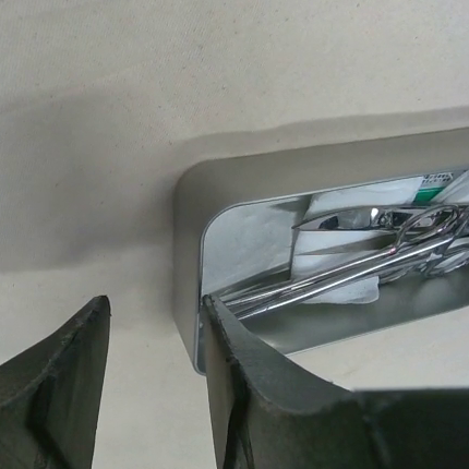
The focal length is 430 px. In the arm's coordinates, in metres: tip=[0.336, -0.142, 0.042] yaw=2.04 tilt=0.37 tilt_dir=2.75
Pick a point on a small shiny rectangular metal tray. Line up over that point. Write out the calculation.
Small shiny rectangular metal tray: at (276, 180)
Spot straight below the gripper: (141, 257)
Error right in the picture ≈ 0.043 m
Error up in the picture ≈ 0.038 m
Picture right, in the arm's axes = (cos(yaw), sin(yaw)) = (cos(2.04), sin(2.04)) = (-0.452, 0.892)
Picture up, in the arm's axes = (-sin(yaw), cos(yaw)) = (-0.892, -0.452)
Move = error right · picture right + error up · picture up = 0.043 · (-0.452, 0.892) + 0.038 · (-0.892, -0.452) = (-0.053, 0.021) m
Target = tip + move = (0.336, -0.142) + (-0.053, 0.021) = (0.283, -0.121) m
Length of the move = √((-0.053)² + 0.021²) = 0.057 m
Lined up to begin with (within 0.02 m)? 0.057 ≥ 0.02, so no
